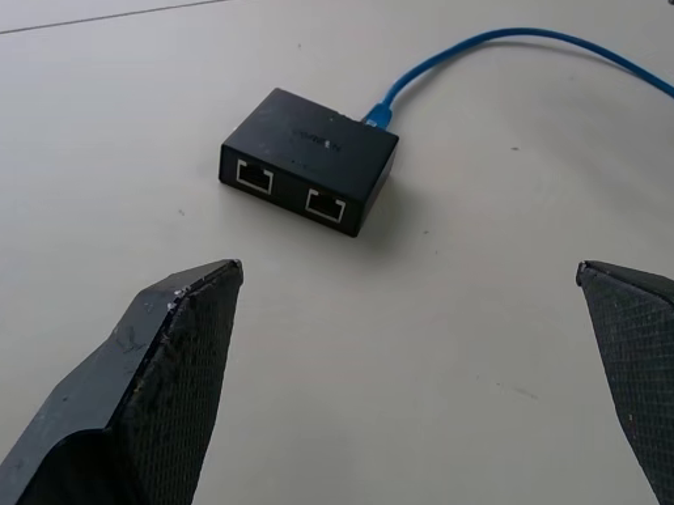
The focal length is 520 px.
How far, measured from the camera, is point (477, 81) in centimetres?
26.9

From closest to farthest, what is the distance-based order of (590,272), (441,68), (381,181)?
(590,272) → (381,181) → (441,68)

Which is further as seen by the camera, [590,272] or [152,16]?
[152,16]

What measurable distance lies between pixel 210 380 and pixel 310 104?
0.155 meters

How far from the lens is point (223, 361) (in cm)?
9.2

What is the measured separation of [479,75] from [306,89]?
0.336ft

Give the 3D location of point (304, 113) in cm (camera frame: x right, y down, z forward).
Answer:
(-1.3, -5.7, 20.9)

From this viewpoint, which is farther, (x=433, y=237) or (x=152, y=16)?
(x=152, y=16)

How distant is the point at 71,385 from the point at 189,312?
1.8cm

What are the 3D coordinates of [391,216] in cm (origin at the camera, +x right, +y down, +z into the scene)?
(2.1, -1.4, 19.9)

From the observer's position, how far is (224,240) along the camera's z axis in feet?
0.582

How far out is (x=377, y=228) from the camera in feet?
0.636

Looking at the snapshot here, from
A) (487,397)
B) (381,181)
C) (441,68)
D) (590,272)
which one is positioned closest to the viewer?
(590,272)

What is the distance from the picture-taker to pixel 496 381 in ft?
0.511

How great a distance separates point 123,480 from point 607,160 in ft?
0.842

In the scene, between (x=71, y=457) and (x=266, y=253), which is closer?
(x=71, y=457)

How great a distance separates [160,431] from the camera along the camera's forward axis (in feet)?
0.222

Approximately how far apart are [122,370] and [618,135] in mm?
280

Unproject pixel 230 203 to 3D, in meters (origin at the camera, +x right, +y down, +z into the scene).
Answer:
(-0.038, -0.018, 0.190)

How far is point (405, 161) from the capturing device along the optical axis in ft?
0.721

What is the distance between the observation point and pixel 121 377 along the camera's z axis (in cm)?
6.2

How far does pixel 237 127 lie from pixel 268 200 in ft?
0.138

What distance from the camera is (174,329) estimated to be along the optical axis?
0.070m
